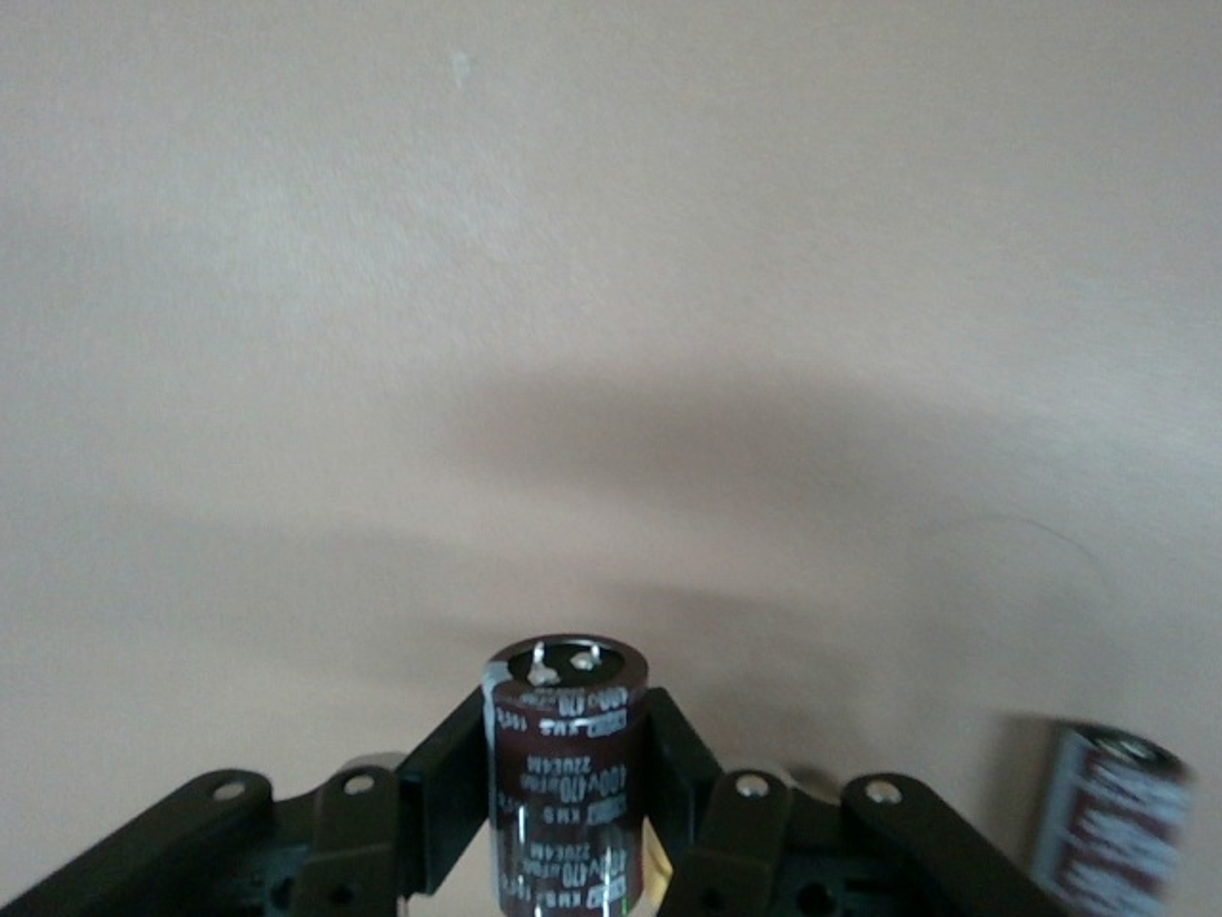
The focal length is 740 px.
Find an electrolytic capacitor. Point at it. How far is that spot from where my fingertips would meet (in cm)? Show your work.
Where the fingertips would meet: at (570, 746), depth: about 16.4 cm
Electrolytic capacitor: at (566, 767), depth: about 12.2 cm
Ahead = object depth - fingertip depth = 12.2 - 16.4 = -4.2 cm
Right of the fingertips: about 0.2 cm
Down from the fingertips: about -1.3 cm
Straight-line distance = sqrt(ahead^2 + right^2 + down^2) = sqrt((-4.2)^2 + 0.2^2 + (-1.3)^2) = 4.4 cm
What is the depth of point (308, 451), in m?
0.213
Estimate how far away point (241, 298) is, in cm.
20.7
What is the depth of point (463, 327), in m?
0.208
